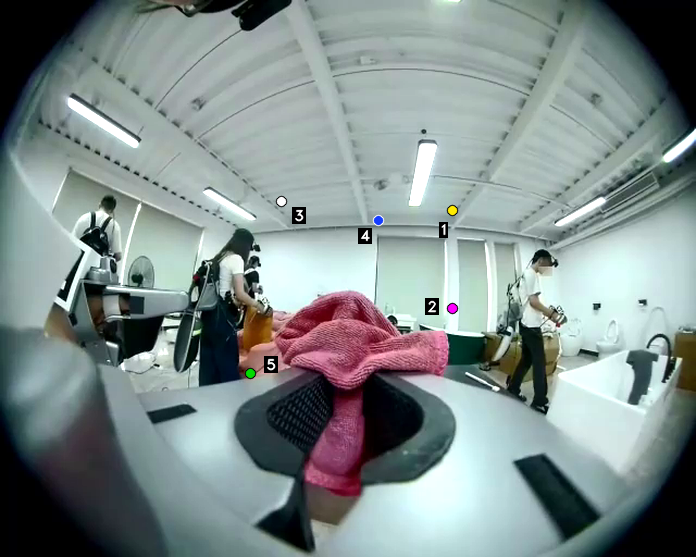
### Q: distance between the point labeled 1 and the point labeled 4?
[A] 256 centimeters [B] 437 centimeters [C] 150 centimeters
[C]

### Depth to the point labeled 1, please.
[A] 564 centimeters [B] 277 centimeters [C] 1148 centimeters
[B]

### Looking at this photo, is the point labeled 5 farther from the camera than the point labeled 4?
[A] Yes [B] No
[B]

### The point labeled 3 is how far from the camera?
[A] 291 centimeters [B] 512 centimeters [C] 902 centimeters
[A]

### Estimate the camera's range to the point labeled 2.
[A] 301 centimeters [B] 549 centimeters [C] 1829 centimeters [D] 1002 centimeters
[A]

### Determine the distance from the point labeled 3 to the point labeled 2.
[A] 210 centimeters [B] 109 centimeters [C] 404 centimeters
[C]

